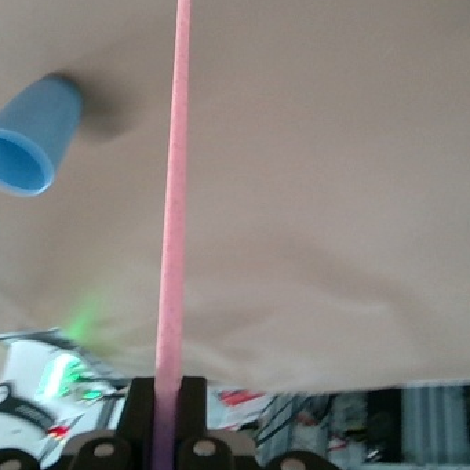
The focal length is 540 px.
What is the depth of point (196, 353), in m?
0.91
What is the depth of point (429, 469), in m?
1.39
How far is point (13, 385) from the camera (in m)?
0.96
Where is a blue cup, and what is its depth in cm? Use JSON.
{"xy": [29, 137], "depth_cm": 47.1}
